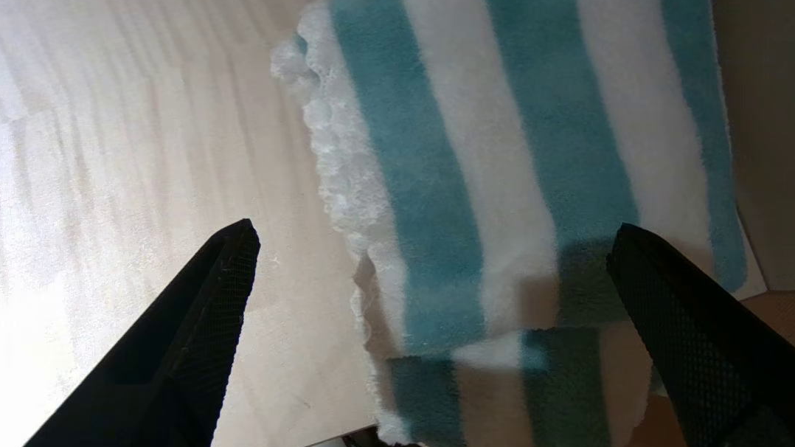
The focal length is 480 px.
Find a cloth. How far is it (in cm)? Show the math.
Location: (516, 175)
Opposite edges: (348, 246), (733, 187)
Apparent size = √((733 - 348)² + (246 - 187)²) = 389 px
Actual size ≈ 14.9 cm
Depth = focal length · actual size / apparent size = 480 · 14.9 / 389 = 18.4 cm
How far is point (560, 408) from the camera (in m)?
0.184
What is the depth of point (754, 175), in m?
0.219
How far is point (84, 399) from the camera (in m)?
0.071
